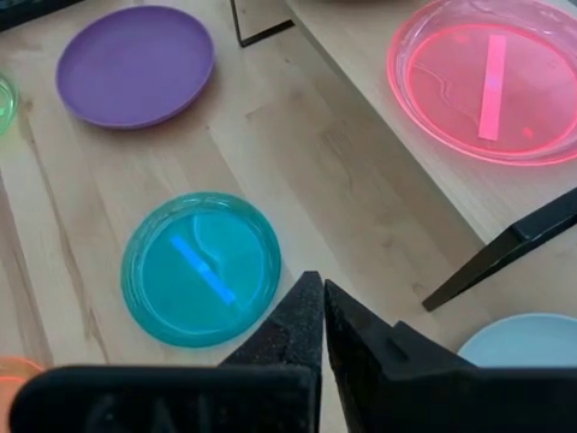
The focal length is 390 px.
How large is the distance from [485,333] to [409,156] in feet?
0.573

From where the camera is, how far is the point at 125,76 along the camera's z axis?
48.0cm

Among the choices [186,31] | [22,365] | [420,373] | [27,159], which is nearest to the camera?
[420,373]

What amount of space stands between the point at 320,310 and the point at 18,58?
61.3cm

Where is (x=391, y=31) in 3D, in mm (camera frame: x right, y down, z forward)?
(81, -146, 309)

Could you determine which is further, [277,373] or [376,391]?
[376,391]

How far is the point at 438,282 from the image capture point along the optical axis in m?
0.374

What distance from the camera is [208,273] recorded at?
15.03 inches

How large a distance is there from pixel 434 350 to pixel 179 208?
14.56 inches

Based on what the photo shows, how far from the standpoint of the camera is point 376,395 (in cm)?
6.1

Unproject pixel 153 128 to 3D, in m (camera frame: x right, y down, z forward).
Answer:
(-0.161, -0.105, 0.457)

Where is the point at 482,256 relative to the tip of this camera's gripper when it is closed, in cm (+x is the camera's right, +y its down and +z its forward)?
(11.2, 0.5, 13.1)

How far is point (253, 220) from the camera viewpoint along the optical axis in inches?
15.70

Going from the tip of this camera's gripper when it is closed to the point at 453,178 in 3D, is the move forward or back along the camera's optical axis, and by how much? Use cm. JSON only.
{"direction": "forward", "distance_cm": 14.4}

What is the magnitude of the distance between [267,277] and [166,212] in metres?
0.128

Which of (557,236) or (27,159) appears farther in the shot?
(27,159)

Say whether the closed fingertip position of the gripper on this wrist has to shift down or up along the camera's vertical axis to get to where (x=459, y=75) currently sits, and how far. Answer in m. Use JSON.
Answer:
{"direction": "up", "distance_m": 0.123}

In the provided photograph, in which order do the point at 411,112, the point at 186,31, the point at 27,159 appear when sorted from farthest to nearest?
the point at 186,31
the point at 27,159
the point at 411,112

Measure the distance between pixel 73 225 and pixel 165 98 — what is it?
181 mm

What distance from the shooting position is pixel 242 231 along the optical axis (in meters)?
0.397

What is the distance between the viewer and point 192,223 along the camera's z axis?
40.3 cm

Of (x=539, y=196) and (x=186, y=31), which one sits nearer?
(x=539, y=196)

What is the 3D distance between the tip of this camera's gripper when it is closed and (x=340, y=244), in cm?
28.6

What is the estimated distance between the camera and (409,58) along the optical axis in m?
0.295

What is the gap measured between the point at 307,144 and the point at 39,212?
0.305m

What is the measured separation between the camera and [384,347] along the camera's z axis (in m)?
0.064

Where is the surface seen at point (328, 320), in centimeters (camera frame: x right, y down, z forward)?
(0.9, 2.3, 8.7)
